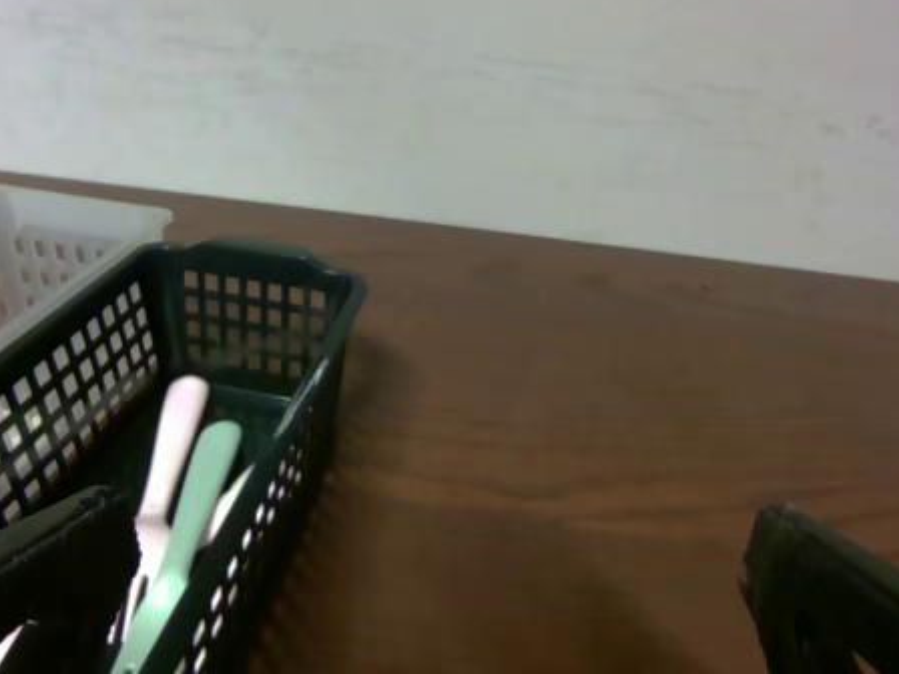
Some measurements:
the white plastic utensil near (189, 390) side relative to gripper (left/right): left
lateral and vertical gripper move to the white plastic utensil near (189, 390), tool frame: 14.5 cm to the left, 12.9 cm down
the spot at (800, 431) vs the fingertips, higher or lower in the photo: higher
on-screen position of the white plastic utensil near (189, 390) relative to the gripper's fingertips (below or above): above
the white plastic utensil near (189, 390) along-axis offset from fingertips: 25.3 cm
